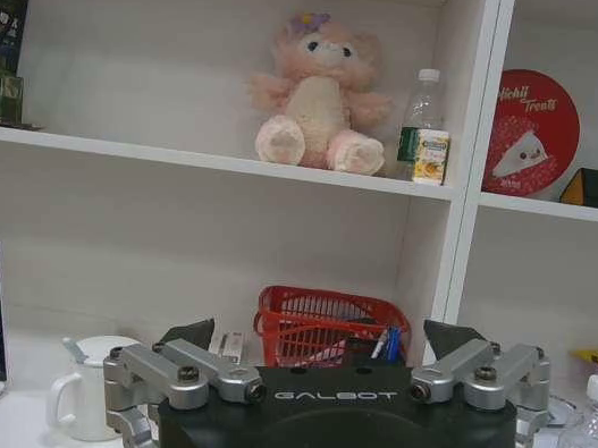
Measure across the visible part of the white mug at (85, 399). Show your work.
Real size ≈ 12.2 cm
Edges: (78, 440), (98, 335)
Size in pixels = √((98 − 78)² + (440 − 335)²) = 107 px
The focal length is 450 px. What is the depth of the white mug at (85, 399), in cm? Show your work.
Distance = focal length × real size ÷ size in pixels = 450 × 12.2 ÷ 107 = 51.3 cm
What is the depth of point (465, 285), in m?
0.882
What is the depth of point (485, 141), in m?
0.607
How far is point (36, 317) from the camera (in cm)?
85.0
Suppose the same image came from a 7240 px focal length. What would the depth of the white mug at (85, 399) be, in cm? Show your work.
Distance = focal length × real size ÷ size in pixels = 7240 × 12.2 ÷ 107 = 825.5 cm
